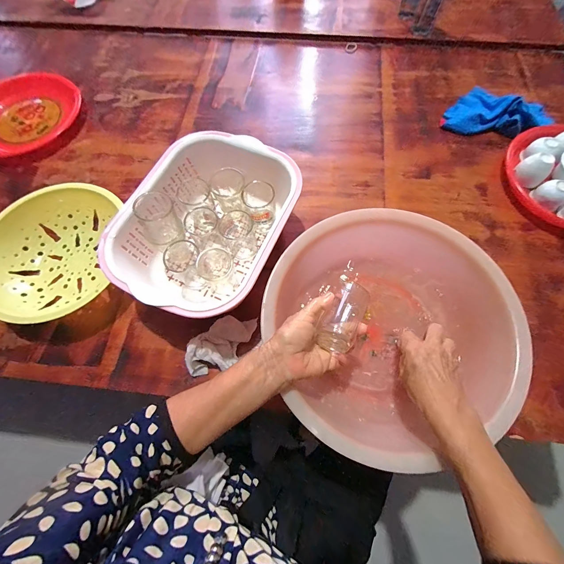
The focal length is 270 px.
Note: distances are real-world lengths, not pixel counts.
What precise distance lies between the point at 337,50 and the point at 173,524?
983 millimetres

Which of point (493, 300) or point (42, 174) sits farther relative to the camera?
point (42, 174)

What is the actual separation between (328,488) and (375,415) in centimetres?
16.8

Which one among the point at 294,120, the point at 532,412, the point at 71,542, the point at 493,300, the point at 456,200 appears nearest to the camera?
the point at 71,542

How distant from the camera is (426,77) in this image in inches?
26.93

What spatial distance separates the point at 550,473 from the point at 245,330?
0.987 m

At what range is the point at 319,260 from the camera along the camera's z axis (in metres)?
0.450

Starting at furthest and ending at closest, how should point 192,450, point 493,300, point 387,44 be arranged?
1. point 387,44
2. point 493,300
3. point 192,450

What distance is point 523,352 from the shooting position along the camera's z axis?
33.1cm

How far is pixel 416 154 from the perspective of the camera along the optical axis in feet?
1.929

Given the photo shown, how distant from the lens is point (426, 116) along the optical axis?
24.89 inches

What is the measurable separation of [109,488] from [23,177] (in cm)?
66.7

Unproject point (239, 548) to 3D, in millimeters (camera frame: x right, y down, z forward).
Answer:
(-39, 247, 253)

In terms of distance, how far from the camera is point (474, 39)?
71.4cm

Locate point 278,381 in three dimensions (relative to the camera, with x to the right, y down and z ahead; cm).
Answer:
(-0.4, 11.0, 30.1)

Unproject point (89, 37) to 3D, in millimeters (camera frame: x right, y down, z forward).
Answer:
(-536, -680, 758)

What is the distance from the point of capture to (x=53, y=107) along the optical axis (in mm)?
656

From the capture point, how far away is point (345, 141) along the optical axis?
0.604 m

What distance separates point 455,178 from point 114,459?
28.16 inches

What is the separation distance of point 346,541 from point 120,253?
20.91 inches

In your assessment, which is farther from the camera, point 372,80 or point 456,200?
point 372,80

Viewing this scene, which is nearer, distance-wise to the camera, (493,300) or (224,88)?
(493,300)

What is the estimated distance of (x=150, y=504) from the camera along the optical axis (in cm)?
27.1
